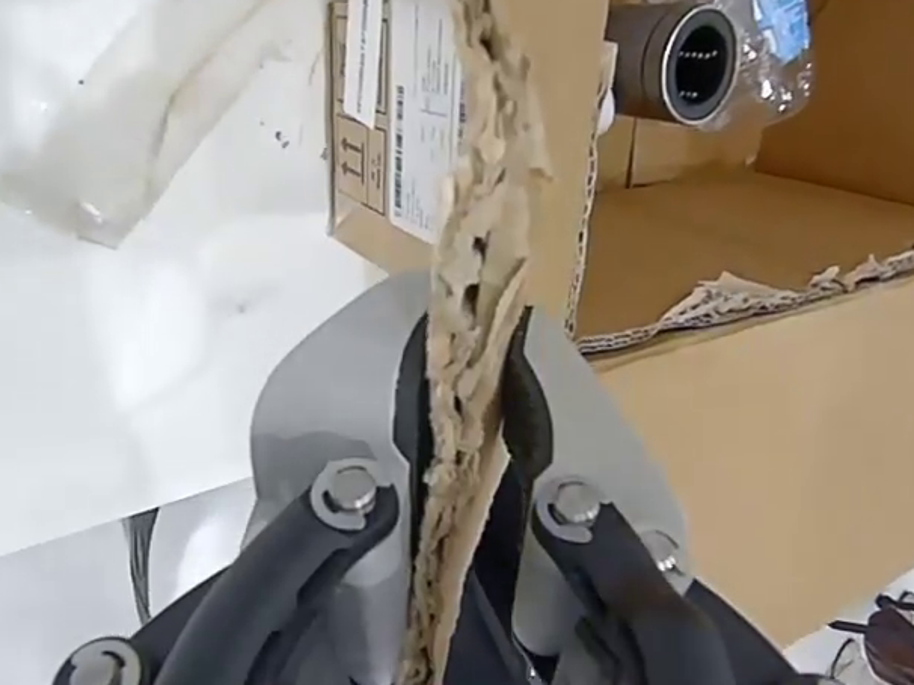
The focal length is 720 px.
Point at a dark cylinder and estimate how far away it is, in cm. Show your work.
Location: (674, 70)
Edge pixels: (672, 2), (672, 121)
Size in pixels = 121 - 2 = 119 px
Actual size ≈ 4.9 cm
Distance = focal length × actual size / size in pixels = 720 × 4.9 / 119 = 29.6 cm
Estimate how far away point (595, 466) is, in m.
0.097
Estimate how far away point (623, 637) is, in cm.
7.3
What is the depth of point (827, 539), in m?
0.285
